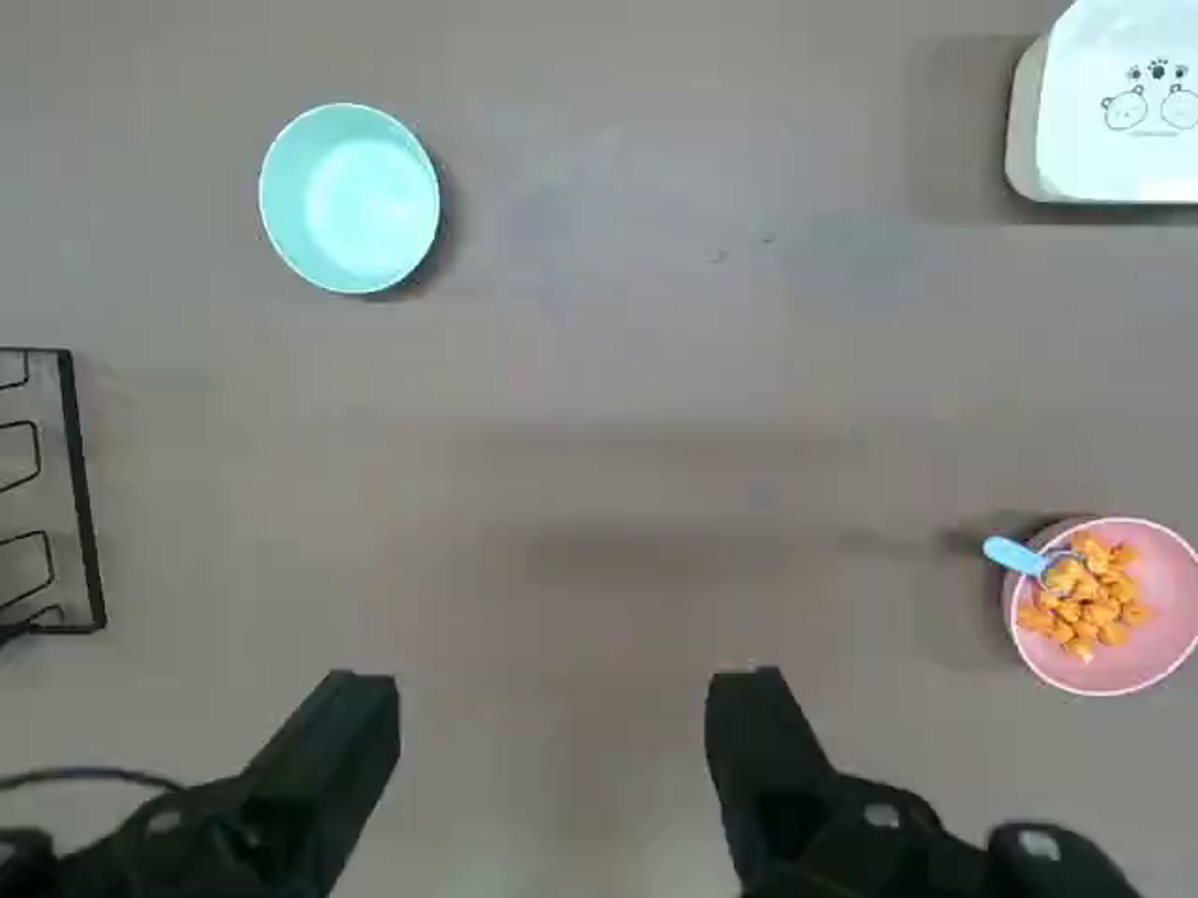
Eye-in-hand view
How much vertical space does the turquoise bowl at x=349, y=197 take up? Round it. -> 4 cm
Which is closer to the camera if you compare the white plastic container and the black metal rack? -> The white plastic container
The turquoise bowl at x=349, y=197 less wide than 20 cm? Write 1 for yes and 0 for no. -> 1
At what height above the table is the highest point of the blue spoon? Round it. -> 7 cm
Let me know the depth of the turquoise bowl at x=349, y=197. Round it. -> 51 cm
